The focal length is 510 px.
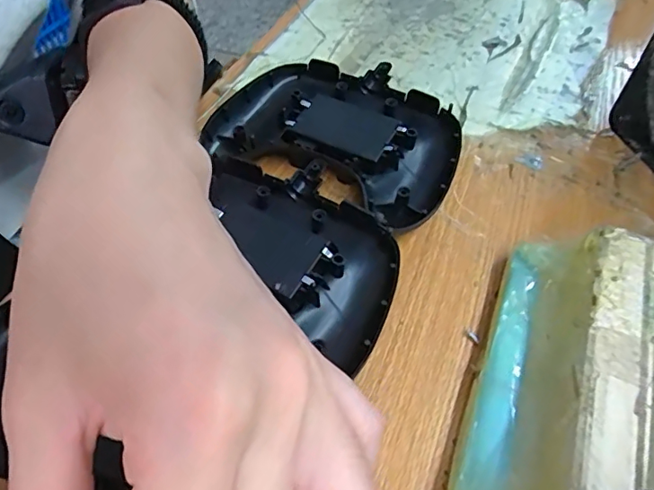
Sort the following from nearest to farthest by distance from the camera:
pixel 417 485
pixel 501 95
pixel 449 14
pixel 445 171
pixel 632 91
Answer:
pixel 417 485 → pixel 445 171 → pixel 632 91 → pixel 501 95 → pixel 449 14

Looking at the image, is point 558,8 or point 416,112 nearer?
point 416,112

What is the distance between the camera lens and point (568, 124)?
0.984 feet

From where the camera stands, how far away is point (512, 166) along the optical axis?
0.905ft

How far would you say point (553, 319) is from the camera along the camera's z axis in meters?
0.188

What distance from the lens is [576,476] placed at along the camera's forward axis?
14.0cm

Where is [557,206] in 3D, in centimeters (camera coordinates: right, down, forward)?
(11.3, -1.9, 26.0)

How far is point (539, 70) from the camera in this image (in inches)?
13.02

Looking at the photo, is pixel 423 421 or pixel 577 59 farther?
pixel 577 59

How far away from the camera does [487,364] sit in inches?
7.57

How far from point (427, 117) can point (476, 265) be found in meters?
0.090

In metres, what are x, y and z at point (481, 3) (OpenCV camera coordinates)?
(0.112, -0.177, 0.384)

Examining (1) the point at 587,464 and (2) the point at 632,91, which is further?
(2) the point at 632,91

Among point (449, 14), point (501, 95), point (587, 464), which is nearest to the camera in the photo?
point (587, 464)

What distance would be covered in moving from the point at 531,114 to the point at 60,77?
251 mm

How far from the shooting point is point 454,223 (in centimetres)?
25.0

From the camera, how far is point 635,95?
282 mm

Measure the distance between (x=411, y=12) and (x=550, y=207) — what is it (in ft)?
0.633

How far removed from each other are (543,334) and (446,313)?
0.133 feet

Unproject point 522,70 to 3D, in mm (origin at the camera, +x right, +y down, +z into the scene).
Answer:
(123, -110, 333)

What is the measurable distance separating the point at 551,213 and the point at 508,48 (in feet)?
0.484

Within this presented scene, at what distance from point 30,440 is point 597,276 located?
177 millimetres

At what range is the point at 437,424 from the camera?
0.188 meters
